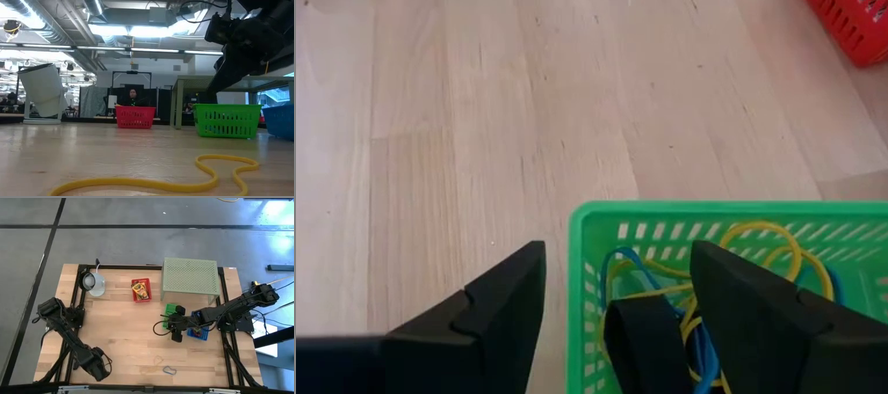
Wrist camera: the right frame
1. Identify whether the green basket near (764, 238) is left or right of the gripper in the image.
Right, judging by the image.
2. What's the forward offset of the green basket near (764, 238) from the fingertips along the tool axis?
Around 4.0 cm forward.
